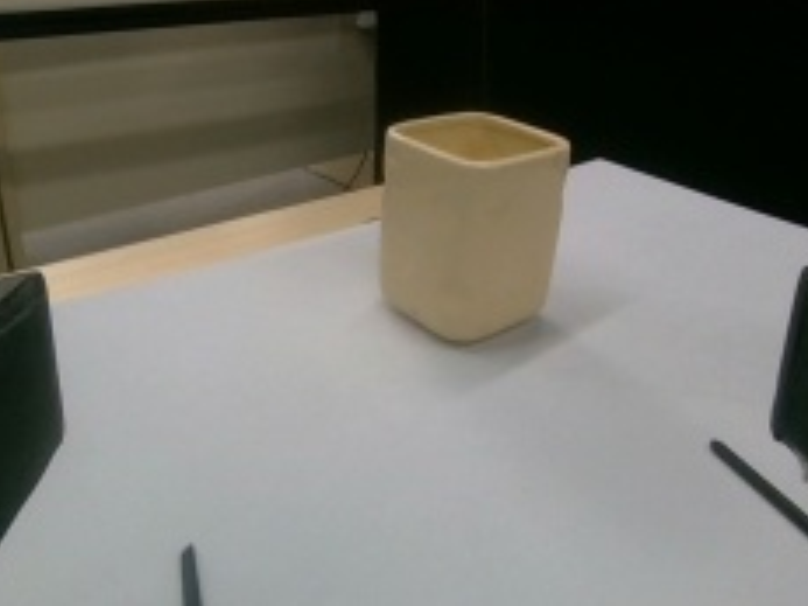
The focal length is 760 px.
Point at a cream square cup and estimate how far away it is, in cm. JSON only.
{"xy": [477, 166], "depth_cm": 37.9}
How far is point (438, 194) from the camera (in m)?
0.40
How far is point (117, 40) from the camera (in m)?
1.51
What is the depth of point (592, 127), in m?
1.23
